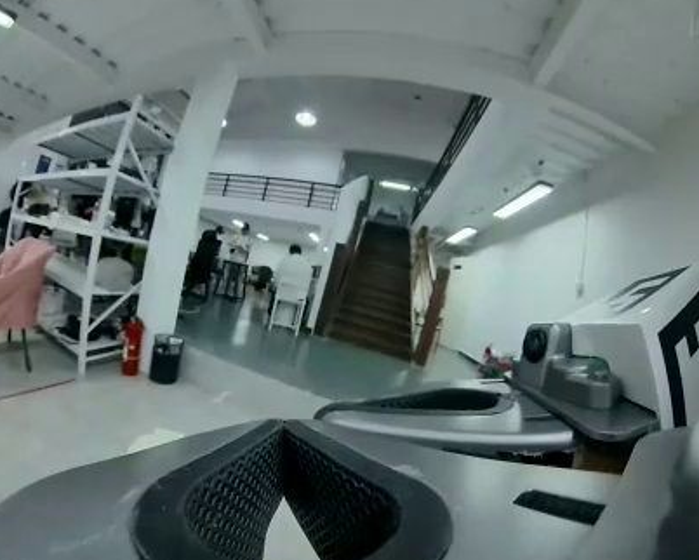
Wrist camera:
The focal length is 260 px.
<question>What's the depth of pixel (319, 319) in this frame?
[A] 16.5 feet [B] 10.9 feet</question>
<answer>[B]</answer>
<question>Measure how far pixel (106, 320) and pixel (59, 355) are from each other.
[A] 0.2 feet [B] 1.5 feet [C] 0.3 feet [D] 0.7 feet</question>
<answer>[B]</answer>
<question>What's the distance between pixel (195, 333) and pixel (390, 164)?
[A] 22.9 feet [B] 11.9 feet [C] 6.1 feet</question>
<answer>[A]</answer>
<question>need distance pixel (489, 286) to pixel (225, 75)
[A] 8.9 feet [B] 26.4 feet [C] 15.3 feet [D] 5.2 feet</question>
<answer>[C]</answer>
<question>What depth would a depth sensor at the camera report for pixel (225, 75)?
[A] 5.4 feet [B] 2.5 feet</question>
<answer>[A]</answer>
